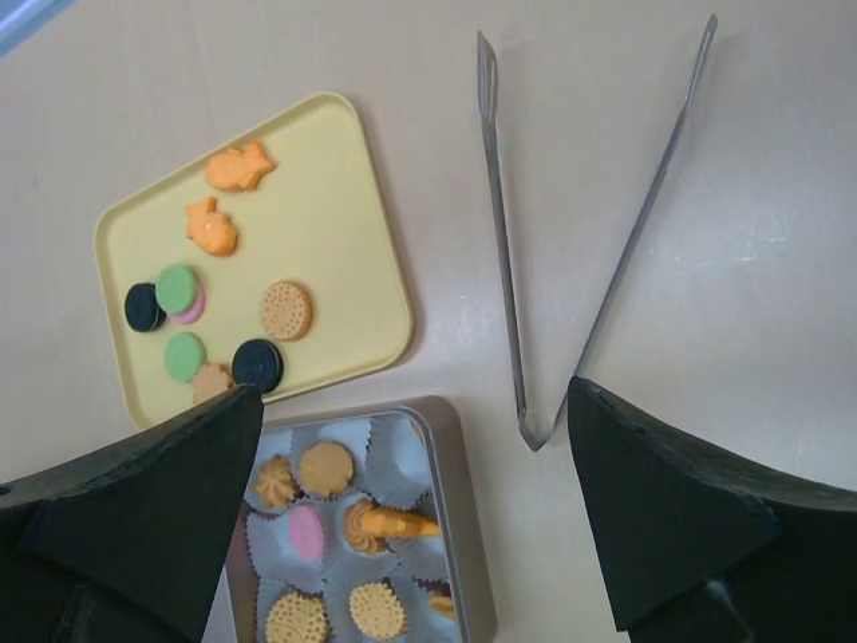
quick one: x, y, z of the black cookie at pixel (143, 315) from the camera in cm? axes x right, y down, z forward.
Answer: [-26.0, -0.9, 47.6]
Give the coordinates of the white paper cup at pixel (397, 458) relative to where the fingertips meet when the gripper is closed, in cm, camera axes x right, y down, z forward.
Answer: [-2.0, 7.8, 23.6]
